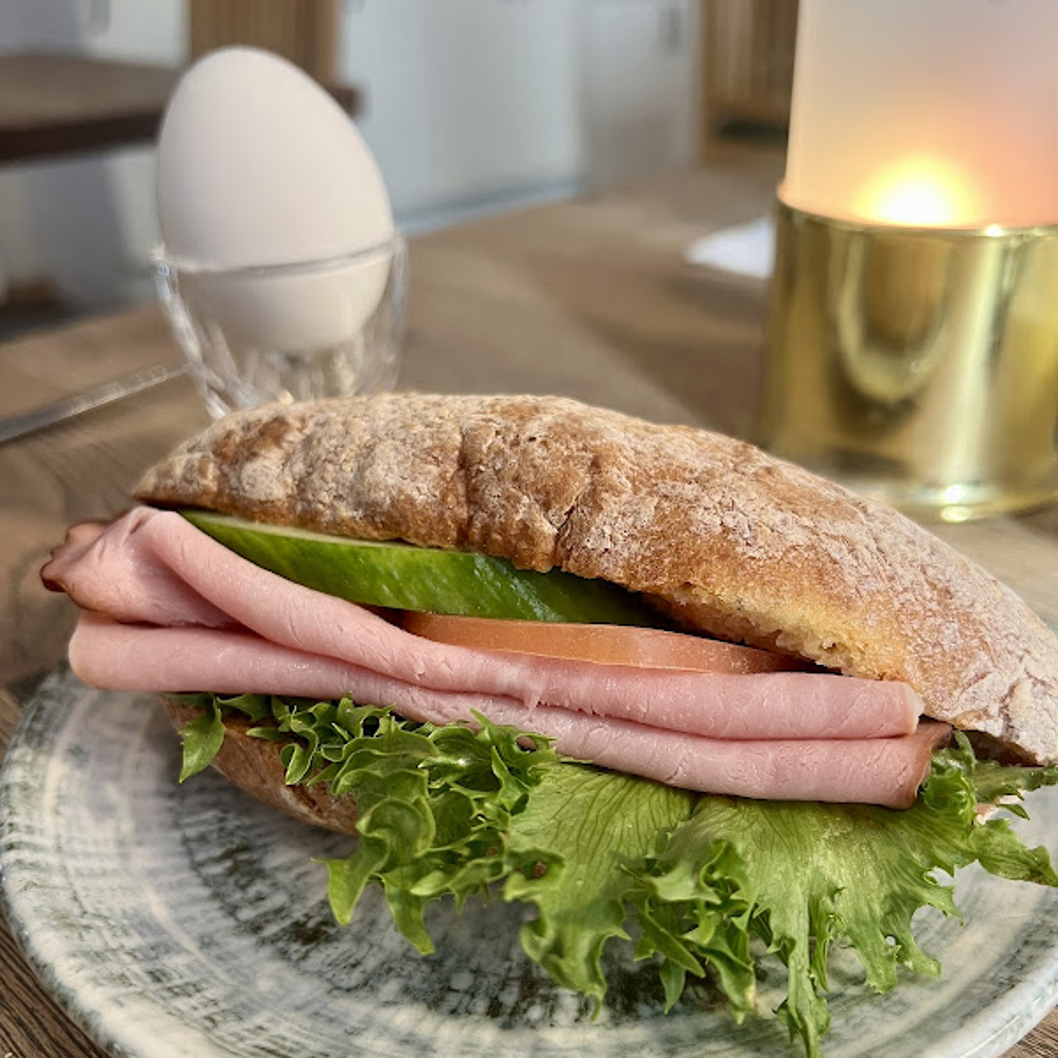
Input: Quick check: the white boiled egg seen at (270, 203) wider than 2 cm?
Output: yes
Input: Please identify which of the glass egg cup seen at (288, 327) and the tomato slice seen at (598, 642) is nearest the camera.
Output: the tomato slice
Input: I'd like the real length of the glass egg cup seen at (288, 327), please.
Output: 4.5 cm
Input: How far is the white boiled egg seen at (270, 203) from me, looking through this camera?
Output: 31.6 cm
